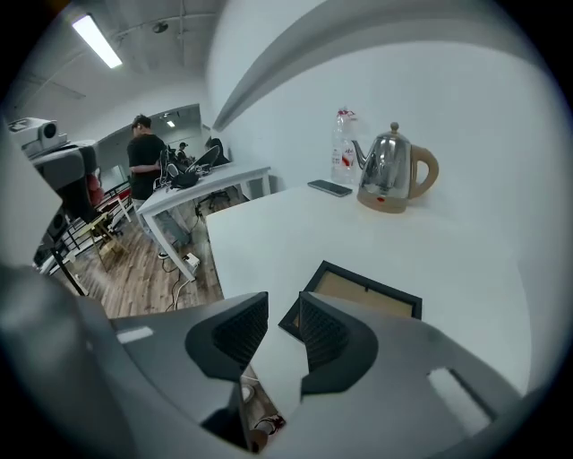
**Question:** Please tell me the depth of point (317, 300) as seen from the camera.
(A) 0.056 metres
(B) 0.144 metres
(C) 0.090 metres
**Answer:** C

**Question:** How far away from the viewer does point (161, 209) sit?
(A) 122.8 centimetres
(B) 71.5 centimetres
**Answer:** B

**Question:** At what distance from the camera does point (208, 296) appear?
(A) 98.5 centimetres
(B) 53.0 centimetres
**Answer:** A

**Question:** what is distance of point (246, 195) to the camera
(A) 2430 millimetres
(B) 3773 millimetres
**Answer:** A

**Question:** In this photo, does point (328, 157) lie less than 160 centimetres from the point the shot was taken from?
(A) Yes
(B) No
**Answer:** A

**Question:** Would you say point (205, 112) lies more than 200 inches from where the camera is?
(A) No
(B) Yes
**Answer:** A

